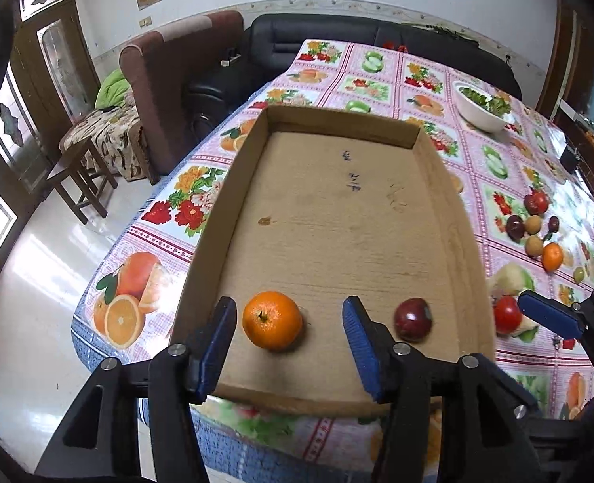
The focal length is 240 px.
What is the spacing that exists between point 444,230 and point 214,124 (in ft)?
4.290

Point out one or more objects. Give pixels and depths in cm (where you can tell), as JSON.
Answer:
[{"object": "small wooden stool", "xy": [79, 176]}, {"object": "shallow cardboard box", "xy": [339, 224], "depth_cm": 21.0}, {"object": "black sofa", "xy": [340, 35], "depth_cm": 104.8}, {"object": "brown armchair", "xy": [175, 77], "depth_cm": 96.1}, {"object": "dark red plum", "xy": [412, 319], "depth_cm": 14.0}]

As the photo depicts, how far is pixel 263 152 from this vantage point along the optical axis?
0.271m

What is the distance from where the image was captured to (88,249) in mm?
1146

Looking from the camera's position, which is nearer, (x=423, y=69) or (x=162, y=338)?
(x=162, y=338)

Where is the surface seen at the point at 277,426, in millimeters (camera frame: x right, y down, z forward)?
(-11, 117, 121)

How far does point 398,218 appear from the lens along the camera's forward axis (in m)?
0.215

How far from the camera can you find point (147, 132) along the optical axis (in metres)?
1.113

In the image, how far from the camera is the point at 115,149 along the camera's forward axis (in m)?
1.226

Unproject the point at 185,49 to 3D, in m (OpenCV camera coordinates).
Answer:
(-0.592, -1.032, 0.906)

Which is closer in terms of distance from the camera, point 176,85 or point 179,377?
point 179,377

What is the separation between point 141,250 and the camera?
0.196m

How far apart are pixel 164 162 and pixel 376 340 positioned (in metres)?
1.587

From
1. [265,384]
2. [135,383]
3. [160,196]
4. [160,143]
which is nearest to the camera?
[135,383]

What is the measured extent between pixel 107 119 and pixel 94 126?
0.144 metres

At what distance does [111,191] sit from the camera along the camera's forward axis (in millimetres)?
1409

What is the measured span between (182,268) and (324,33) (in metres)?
1.563

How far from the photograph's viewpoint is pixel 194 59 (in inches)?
39.66
